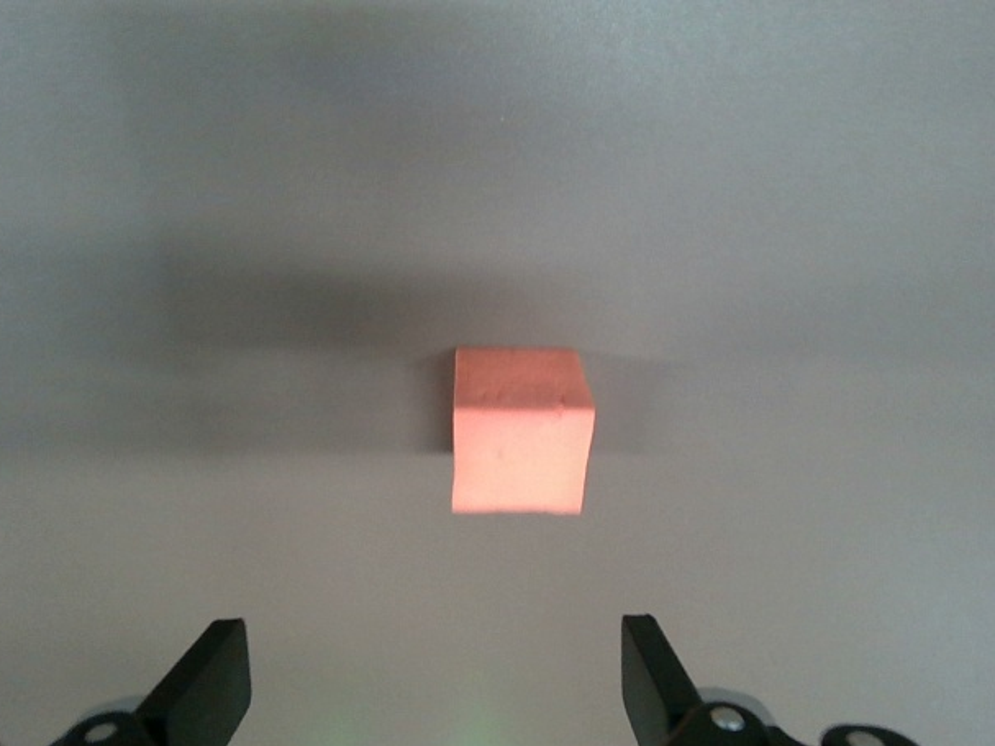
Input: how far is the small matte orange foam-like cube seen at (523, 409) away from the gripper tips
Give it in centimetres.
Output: 13.1 centimetres
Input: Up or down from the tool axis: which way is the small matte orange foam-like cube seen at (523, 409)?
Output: up
